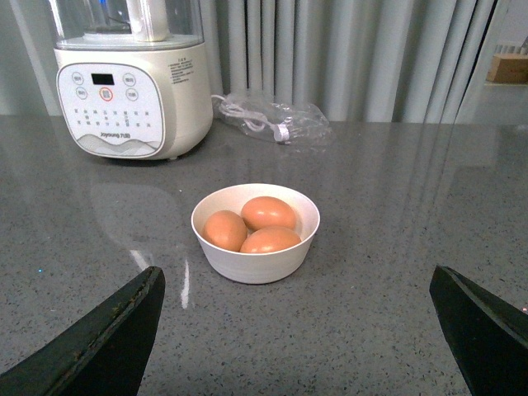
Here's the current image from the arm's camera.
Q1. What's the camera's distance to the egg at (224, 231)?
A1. 0.299 m

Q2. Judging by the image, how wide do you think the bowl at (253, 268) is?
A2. 0.110 m

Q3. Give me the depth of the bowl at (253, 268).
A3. 0.273 m

